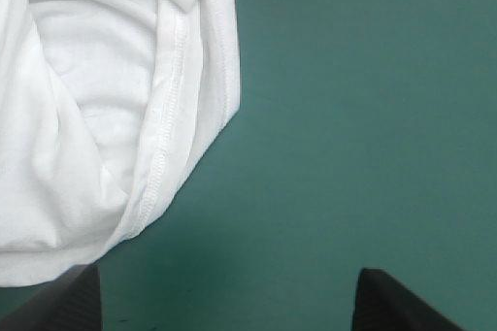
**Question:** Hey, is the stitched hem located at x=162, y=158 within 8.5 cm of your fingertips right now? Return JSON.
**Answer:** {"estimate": false}

